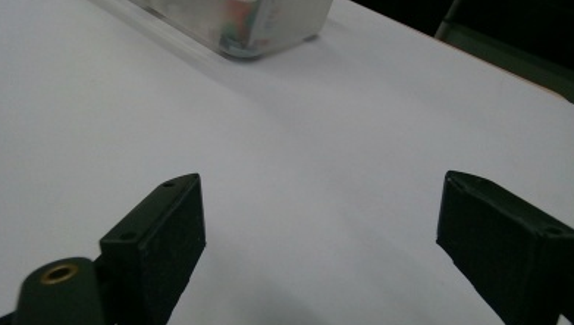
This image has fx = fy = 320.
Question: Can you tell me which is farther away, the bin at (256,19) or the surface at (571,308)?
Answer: bin at (256,19)

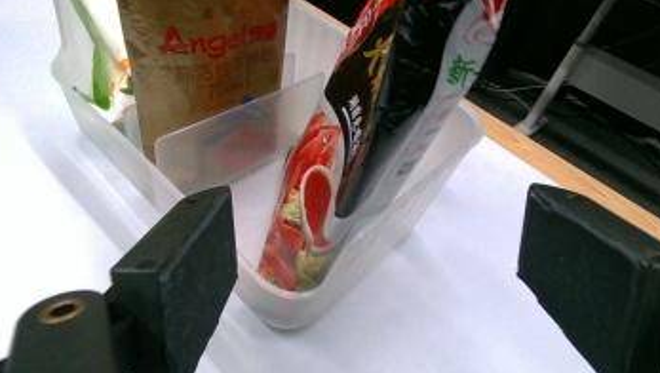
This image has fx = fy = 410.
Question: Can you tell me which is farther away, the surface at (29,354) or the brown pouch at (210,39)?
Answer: brown pouch at (210,39)

